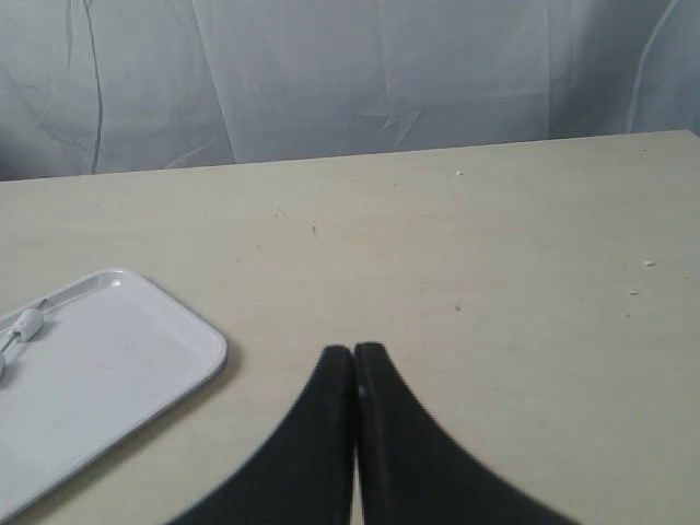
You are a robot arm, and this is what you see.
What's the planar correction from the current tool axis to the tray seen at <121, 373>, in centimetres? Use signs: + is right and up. (-15.9, -14.9)
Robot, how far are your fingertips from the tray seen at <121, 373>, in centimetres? 31.5
